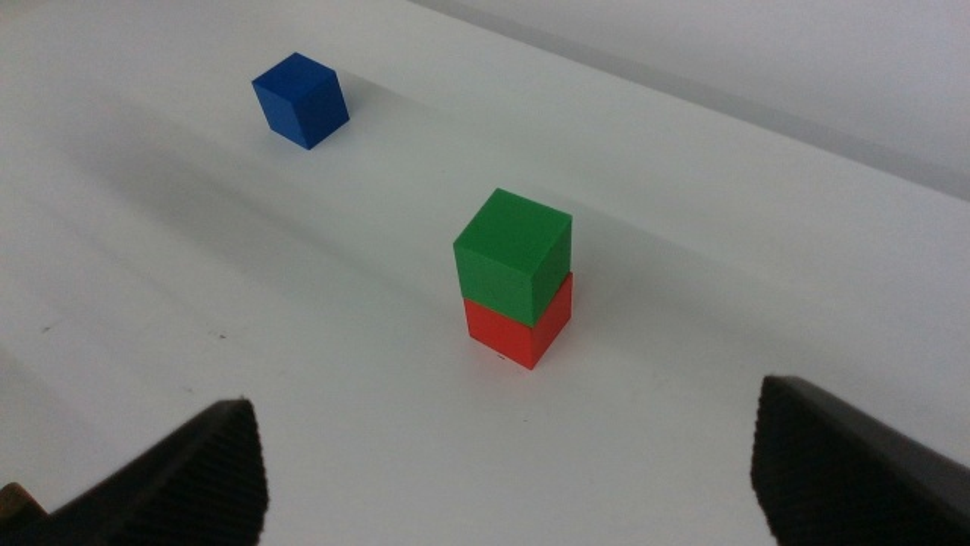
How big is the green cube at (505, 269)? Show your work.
Physical span ≈ 7.0 cm
Endpoints: (489, 307), (536, 203)
Apparent span = sqrt((536 - 489)^2 + (307 - 203)^2) = 114 px
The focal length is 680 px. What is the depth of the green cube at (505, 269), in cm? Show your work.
Distance = focal length * physical span / apparent span = 680 * 7.0 / 114 = 41.8 cm
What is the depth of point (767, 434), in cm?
11.3
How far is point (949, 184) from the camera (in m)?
0.576
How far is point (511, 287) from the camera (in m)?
0.390
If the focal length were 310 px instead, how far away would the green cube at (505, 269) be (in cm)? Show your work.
Distance = focal length * physical span / apparent span = 310 * 7.0 / 114 = 19.0 cm
